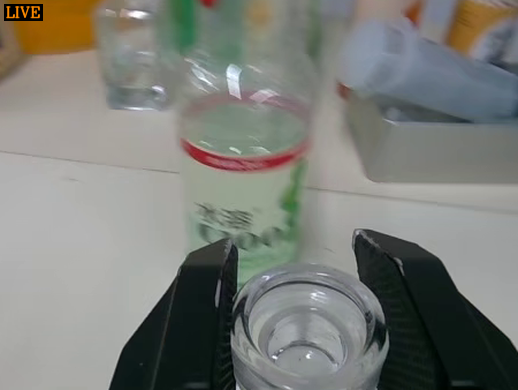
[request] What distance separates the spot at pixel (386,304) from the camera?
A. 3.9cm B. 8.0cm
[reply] B
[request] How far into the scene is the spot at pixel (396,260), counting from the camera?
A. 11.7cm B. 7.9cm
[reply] B
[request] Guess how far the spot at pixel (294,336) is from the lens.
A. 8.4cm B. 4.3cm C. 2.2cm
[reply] A
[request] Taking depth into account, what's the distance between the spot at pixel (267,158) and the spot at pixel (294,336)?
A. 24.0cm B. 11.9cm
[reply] B
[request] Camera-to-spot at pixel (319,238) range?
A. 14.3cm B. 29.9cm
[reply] B
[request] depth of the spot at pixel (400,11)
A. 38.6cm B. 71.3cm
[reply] A
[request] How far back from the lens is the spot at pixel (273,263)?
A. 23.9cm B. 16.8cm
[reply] A
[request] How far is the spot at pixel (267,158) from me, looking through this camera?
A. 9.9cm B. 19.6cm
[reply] B
